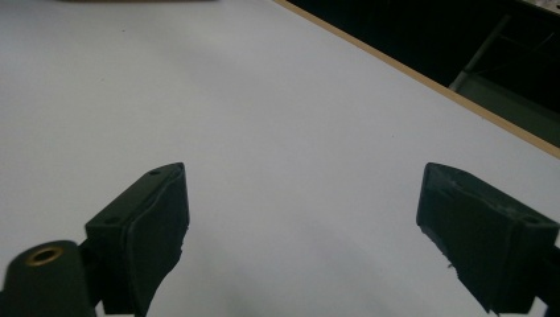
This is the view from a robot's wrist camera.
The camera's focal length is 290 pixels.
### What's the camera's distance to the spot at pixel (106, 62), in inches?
9.9in.

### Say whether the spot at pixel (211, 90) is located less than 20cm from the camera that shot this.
Nope.

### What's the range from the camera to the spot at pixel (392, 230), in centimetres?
19.4cm.

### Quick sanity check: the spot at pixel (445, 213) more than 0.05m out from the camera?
Yep.

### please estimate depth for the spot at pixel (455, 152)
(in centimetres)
28.5cm.

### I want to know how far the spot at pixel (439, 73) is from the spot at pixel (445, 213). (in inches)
67.2in.

